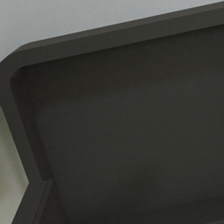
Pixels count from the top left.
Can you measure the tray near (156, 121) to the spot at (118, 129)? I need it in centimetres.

about 1.9 centimetres

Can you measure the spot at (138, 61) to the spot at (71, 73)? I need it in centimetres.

about 3.2 centimetres

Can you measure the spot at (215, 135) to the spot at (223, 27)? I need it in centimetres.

about 5.5 centimetres

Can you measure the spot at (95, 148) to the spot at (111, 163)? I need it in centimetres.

about 1.2 centimetres

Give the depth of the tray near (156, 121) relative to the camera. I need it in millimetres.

about 160 millimetres

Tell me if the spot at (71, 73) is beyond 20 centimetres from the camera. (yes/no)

no

